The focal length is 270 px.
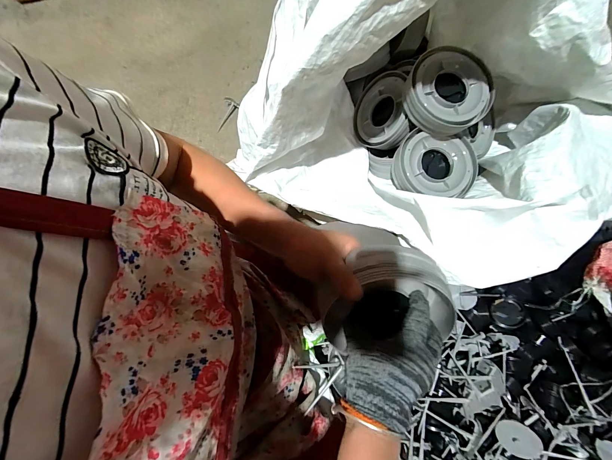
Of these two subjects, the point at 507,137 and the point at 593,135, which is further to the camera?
the point at 507,137

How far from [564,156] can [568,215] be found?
0.301 feet

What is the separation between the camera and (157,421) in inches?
7.12

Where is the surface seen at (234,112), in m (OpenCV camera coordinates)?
(-0.257, -0.420, 0.963)

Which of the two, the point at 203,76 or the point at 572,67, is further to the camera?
the point at 203,76

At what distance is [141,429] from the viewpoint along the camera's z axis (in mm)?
171

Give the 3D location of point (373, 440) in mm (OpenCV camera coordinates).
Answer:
(57, 178, 227)

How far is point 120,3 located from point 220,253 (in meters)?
1.498

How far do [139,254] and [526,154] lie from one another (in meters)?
0.570

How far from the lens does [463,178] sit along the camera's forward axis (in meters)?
0.544

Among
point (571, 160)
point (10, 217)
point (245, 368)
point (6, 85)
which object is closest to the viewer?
point (10, 217)

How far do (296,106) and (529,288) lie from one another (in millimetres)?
689

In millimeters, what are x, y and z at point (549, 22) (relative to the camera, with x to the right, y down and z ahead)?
(335, -285, 370)

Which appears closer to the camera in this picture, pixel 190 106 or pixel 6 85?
pixel 6 85

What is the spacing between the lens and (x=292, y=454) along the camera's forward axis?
1.295 ft

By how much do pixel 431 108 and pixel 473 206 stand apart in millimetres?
219

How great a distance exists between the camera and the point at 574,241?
0.422 meters

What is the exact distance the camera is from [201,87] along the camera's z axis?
1027mm

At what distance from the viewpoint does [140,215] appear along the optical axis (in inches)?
8.11

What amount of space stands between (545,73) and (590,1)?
0.122 m

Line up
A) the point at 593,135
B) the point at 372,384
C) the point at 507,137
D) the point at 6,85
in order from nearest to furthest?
1. the point at 6,85
2. the point at 372,384
3. the point at 593,135
4. the point at 507,137

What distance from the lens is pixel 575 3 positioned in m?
0.351

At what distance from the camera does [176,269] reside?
0.760ft
